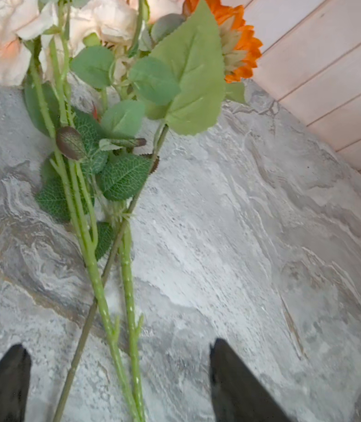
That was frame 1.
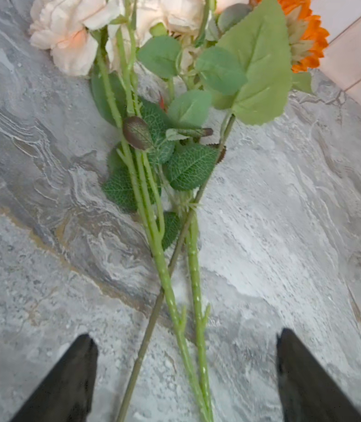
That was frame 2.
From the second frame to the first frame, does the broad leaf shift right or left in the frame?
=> left
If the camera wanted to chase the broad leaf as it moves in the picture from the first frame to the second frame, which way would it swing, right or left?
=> right
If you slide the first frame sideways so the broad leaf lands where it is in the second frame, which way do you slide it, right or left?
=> right
